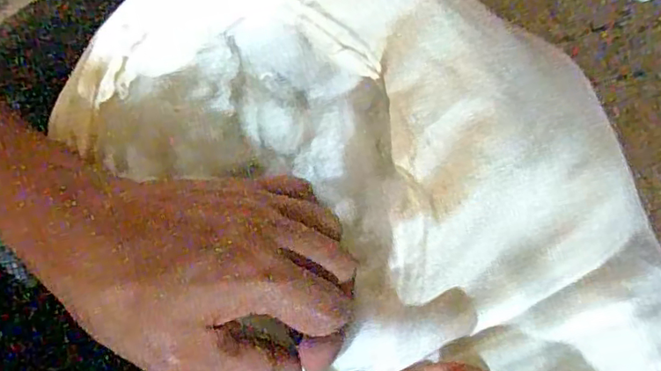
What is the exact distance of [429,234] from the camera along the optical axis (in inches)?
9.20

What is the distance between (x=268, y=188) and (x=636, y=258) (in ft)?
0.647

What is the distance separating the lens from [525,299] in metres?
0.262

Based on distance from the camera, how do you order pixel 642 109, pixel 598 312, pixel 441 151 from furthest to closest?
1. pixel 642 109
2. pixel 598 312
3. pixel 441 151

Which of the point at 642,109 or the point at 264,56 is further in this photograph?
the point at 642,109

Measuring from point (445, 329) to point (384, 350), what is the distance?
0.030 metres

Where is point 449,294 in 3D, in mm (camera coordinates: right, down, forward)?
(54, 50, 251)

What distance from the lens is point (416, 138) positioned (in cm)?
23.8

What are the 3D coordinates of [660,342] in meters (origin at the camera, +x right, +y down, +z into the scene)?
(0.162, 0.077, 0.271)

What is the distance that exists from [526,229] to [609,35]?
26.93 inches

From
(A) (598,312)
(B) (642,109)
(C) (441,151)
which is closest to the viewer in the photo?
(C) (441,151)

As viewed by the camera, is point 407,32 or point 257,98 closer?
point 407,32

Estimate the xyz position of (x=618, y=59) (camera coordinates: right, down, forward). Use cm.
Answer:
(41.4, -18.2, 80.3)

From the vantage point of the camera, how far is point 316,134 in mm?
270

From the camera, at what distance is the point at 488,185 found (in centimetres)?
23.2

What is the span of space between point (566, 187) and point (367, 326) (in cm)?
11.3

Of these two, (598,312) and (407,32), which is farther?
(598,312)

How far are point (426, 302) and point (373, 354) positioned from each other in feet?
0.116

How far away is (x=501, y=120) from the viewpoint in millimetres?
238

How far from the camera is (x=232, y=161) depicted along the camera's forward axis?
280mm

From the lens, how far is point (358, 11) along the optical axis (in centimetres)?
23.8

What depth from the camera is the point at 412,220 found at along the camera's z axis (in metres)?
0.233

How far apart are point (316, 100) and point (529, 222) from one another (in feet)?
0.374
